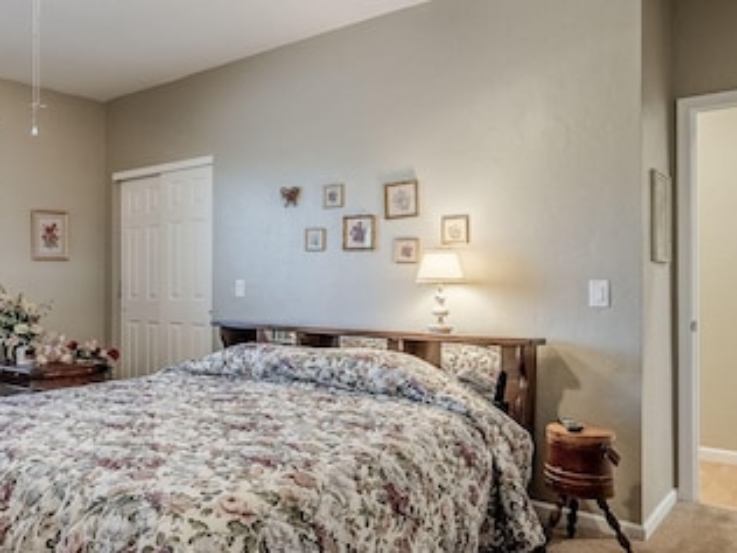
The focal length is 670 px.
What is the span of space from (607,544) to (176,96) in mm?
4041

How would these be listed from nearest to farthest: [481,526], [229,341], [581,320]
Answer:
[481,526] < [581,320] < [229,341]

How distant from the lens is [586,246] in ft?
11.6

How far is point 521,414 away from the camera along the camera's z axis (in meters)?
3.47

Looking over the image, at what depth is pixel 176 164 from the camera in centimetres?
505

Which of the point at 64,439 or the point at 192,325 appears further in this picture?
the point at 192,325

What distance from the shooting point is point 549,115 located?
3637 millimetres

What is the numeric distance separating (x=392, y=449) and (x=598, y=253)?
1681 millimetres

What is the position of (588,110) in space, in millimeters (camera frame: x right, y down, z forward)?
(1010, -798, 3534)

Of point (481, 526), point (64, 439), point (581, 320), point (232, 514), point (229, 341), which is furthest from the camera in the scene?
point (229, 341)

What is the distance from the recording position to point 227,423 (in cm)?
250

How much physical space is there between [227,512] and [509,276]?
7.92 ft

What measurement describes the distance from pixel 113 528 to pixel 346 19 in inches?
134

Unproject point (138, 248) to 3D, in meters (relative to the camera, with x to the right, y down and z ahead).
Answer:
(-1.92, -0.23, 5.34)

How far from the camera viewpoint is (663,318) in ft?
12.6

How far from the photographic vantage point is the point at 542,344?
3562 mm

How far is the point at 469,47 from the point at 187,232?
2.42m

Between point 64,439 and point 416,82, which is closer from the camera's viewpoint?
point 64,439

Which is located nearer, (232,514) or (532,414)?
(232,514)

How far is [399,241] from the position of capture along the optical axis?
407cm

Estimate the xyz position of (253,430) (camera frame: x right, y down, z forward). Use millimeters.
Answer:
(-429, 558, 2409)

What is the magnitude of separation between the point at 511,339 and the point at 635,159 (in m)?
1.00

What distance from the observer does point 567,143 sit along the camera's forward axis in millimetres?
3587
